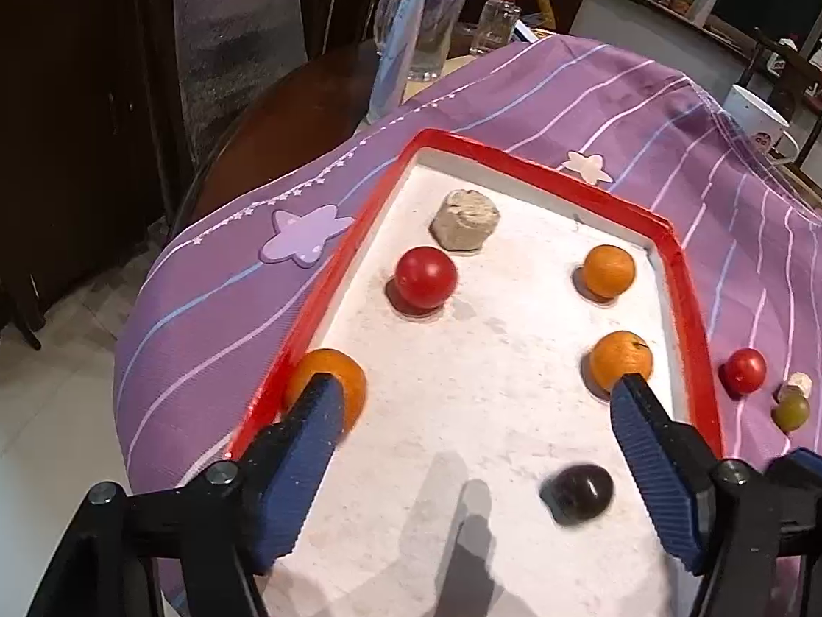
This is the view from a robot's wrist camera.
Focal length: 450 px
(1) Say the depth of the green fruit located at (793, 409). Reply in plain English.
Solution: From the viewpoint of this photo, the green fruit located at (793, 409) is 24.0 centimetres away.
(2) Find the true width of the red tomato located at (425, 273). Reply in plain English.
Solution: The physical width of the red tomato located at (425, 273) comes out to 3.1 centimetres.
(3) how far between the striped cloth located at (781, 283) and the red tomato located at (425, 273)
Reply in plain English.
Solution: The striped cloth located at (781, 283) and the red tomato located at (425, 273) are 36.8 centimetres apart.
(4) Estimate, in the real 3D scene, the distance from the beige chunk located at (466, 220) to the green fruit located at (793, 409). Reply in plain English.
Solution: From the beige chunk located at (466, 220) to the green fruit located at (793, 409) it is 25.3 centimetres.
